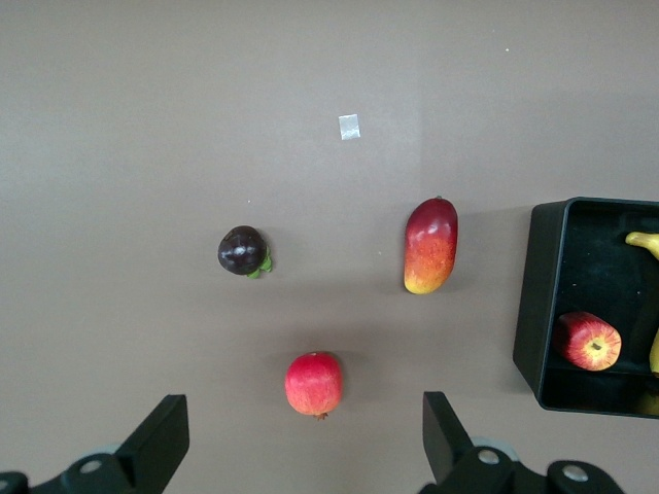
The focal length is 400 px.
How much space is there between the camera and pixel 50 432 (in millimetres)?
596

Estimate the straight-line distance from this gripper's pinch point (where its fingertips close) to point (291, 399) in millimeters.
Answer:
363

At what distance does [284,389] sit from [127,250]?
0.29 meters

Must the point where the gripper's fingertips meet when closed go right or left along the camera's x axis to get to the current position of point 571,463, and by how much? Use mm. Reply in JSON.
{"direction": "right", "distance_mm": 70}

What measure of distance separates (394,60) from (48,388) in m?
0.67

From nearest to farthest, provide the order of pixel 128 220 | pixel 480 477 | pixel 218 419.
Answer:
1. pixel 480 477
2. pixel 128 220
3. pixel 218 419

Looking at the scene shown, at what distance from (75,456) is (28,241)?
13.01 inches

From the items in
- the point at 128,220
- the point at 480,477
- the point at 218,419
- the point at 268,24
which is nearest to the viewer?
the point at 480,477

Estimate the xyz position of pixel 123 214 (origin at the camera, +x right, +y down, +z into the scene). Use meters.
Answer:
(-0.286, -0.050, 0.540)

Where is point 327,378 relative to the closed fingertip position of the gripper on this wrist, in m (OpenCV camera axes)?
(0.004, 0.097, 0.335)

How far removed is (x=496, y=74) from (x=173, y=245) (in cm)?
47.3

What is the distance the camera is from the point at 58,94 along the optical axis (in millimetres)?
522

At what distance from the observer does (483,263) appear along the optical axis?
1.723ft

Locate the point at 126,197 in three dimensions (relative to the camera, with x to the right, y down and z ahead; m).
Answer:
(-0.279, -0.074, 0.537)

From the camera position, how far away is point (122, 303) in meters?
0.56

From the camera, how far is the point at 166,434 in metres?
0.13

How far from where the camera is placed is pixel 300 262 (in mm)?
537

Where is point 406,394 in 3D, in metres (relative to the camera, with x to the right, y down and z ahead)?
(0.103, 0.200, 0.556)

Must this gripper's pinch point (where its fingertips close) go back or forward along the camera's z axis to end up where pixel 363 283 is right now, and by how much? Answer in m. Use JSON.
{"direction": "forward", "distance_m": 0.372}

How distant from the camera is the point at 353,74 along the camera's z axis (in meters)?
0.50

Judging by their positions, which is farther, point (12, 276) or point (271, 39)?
point (12, 276)

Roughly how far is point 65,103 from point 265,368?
1.465 ft

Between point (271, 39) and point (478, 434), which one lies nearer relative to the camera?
point (271, 39)

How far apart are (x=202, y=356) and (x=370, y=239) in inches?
11.40

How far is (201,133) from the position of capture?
0.52m

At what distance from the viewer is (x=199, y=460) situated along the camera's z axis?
590 millimetres

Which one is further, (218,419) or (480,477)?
(218,419)
